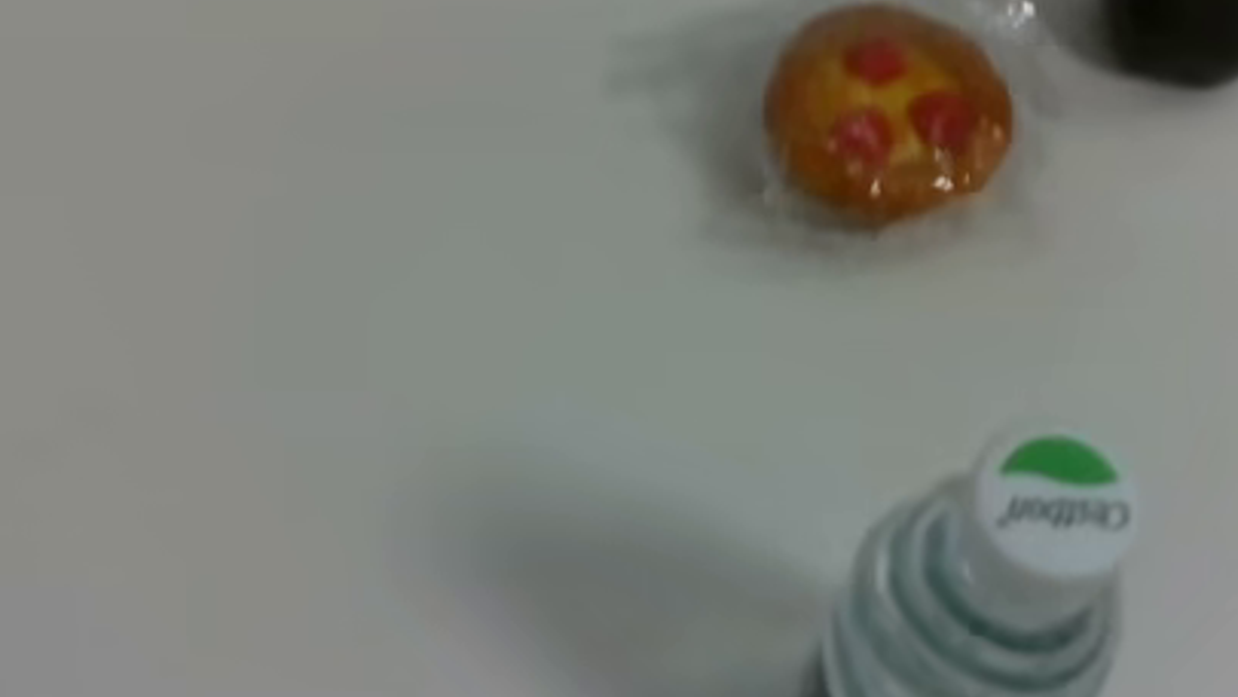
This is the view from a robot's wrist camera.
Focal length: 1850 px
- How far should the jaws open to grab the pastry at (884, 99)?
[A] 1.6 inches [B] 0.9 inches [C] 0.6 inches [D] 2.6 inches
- [D]
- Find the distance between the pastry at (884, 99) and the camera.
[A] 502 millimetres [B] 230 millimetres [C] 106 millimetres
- [A]
